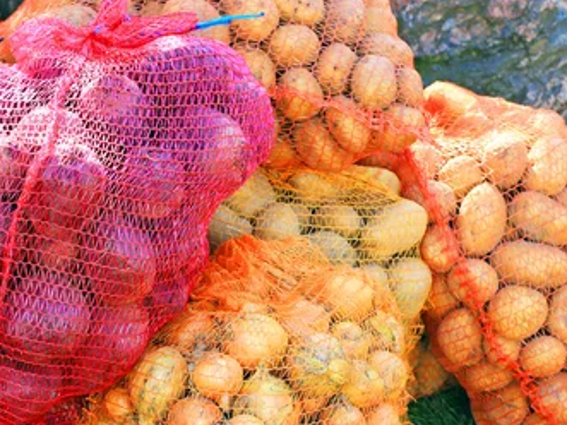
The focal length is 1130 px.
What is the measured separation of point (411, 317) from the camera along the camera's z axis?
9.49 ft

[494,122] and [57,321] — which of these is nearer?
[57,321]

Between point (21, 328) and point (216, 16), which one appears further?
point (216, 16)

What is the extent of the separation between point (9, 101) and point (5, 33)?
0.59 m

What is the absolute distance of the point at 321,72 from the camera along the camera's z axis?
2867mm

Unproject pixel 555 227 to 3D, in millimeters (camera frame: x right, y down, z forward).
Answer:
(705, 38, 2980)

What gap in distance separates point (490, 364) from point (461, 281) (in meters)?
0.26

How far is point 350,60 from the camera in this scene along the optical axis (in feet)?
9.49

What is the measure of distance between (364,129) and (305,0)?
0.36 metres

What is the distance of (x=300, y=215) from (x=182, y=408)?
2.36 ft

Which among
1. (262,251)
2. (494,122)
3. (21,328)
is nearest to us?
(21,328)

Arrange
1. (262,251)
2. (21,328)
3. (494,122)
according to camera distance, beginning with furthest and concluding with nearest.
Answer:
(494,122)
(262,251)
(21,328)

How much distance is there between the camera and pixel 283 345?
2477 millimetres

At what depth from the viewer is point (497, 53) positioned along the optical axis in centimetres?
407

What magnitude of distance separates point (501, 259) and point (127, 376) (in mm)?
1053

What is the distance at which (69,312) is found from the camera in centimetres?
227

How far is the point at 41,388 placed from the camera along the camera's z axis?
2.35m

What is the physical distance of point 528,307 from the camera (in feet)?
9.54

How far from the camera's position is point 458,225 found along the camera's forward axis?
2.97 meters

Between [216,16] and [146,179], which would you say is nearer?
[146,179]

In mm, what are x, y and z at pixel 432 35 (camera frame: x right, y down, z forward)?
(523, -625, 4030)

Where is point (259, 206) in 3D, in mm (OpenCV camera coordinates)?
(-62, -15, 2896)

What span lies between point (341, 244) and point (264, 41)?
0.55 meters
